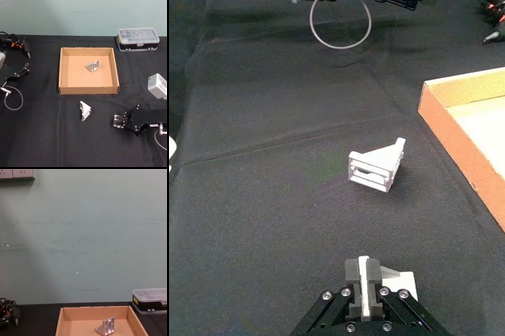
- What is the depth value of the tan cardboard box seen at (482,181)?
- Around 23.5 centimetres.
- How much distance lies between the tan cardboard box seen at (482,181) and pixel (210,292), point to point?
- The distance is about 23.4 centimetres.
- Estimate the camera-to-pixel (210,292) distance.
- Maybe 20.0 centimetres.
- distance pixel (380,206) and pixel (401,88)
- I'd say 18.4 centimetres.
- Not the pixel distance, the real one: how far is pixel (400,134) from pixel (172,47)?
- It's about 86.6 centimetres.
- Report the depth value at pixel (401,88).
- Pixel (401,88) sits about 35.7 centimetres away.
